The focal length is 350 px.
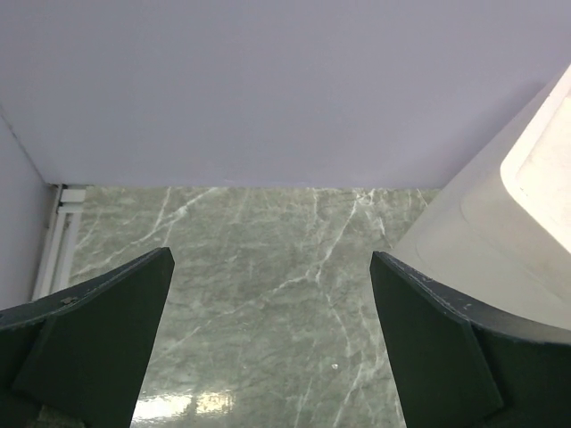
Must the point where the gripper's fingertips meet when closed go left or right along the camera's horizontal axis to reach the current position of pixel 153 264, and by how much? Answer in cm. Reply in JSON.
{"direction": "left", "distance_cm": 4.2}

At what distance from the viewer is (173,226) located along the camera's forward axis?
1.612 ft

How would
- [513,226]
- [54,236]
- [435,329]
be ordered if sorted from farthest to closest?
[54,236], [513,226], [435,329]

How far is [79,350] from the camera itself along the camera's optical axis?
0.274 ft

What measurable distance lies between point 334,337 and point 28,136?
1.515 feet

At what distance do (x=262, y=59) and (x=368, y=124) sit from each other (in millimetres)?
177

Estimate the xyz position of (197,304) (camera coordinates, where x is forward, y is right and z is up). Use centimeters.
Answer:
(44.4, -11.0, -11.2)

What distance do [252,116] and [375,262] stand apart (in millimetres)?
340

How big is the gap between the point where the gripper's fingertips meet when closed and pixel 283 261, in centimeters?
35.1

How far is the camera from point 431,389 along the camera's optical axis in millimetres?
89

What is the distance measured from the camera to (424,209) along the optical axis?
0.594 meters

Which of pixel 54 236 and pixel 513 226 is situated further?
pixel 54 236

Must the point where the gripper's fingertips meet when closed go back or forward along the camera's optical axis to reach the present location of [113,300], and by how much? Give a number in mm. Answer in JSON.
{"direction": "back", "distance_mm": 50}

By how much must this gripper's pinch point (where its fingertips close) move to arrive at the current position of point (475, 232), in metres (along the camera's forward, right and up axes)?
(0.135, 0.162, 0.005)

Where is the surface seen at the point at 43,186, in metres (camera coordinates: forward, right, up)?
(0.493, -0.344, 0.042)

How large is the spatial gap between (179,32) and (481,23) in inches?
12.45

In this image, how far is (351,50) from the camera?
38.0 centimetres

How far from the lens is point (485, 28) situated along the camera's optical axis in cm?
37.5

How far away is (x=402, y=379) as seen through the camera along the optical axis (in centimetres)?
11.0

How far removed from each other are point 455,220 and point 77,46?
1.298 ft

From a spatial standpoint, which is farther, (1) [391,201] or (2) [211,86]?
(1) [391,201]

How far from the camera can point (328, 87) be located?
41.9 centimetres

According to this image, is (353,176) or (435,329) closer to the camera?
(435,329)

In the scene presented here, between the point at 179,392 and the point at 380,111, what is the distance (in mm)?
422

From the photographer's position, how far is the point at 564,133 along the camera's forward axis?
1.203ft

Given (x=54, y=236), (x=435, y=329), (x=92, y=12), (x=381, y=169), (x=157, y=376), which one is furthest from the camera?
(x=381, y=169)

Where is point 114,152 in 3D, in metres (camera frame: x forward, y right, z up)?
(0.467, -0.228, 0.085)
